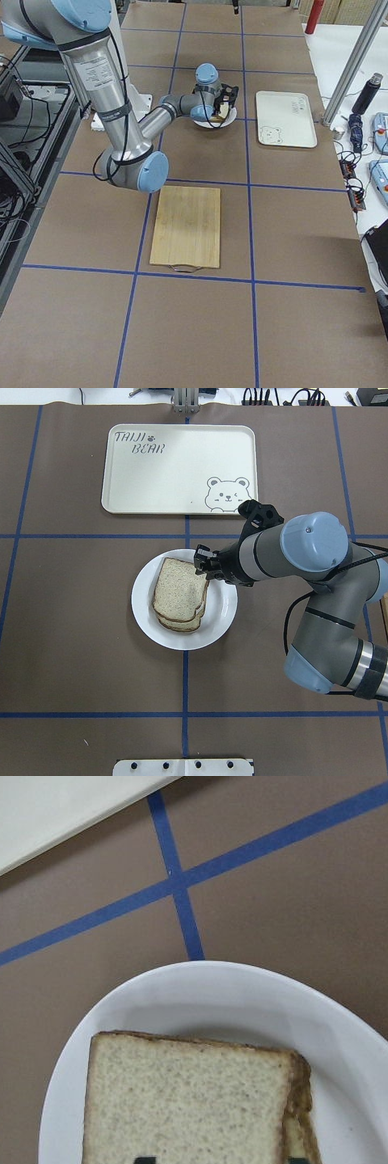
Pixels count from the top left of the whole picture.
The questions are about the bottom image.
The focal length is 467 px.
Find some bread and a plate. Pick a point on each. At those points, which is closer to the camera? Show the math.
Bread: pixel (191, 1101), depth ≈ 21.0 cm
Plate: pixel (363, 1061), depth ≈ 19.0 cm
Compare the depths: 19.0 < 21.0
Closer to the camera: plate
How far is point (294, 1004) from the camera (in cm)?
20.4
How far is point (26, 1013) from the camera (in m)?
0.335
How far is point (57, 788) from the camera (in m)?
0.329
